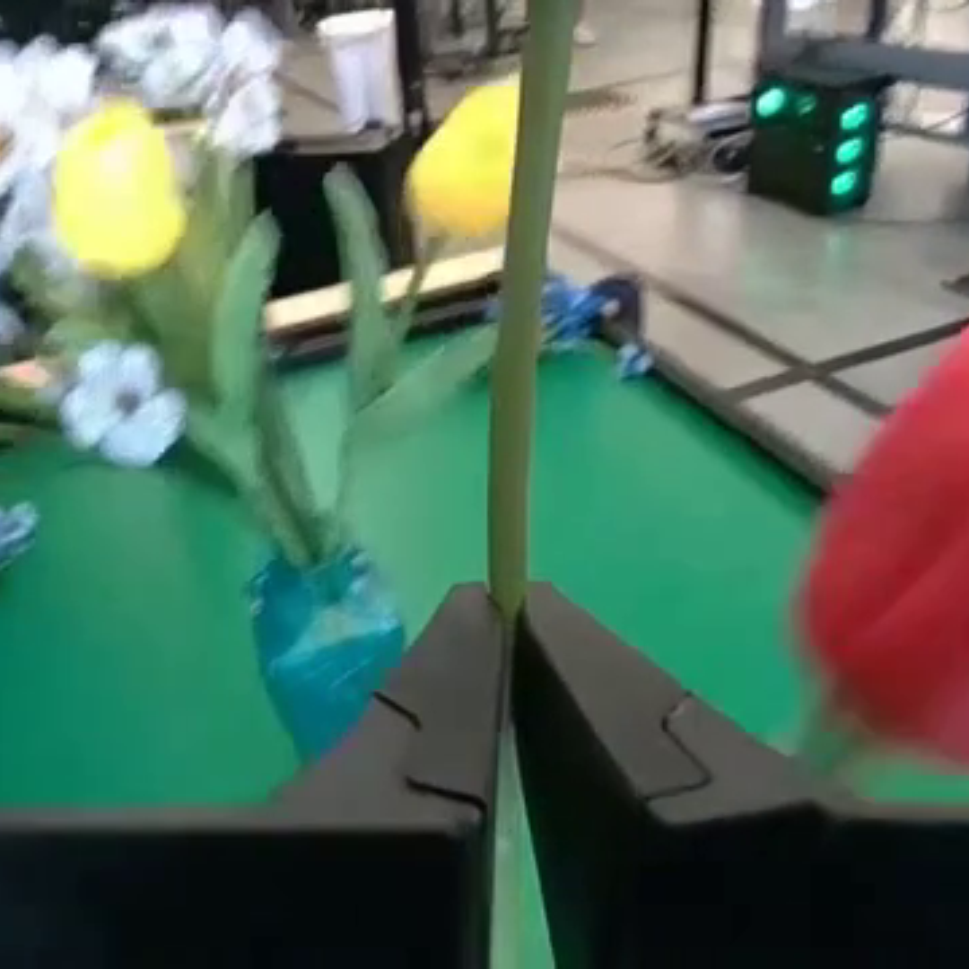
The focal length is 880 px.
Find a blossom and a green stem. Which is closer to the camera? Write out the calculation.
Blossom: pixel (119, 413), depth ≈ 26.1 cm
Green stem: pixel (510, 569), depth ≈ 10.5 cm
Compare the depths: 10.5 < 26.1
Closer: green stem
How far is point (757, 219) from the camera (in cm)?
341.0
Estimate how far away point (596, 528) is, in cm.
60.6
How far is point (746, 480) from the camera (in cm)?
63.3
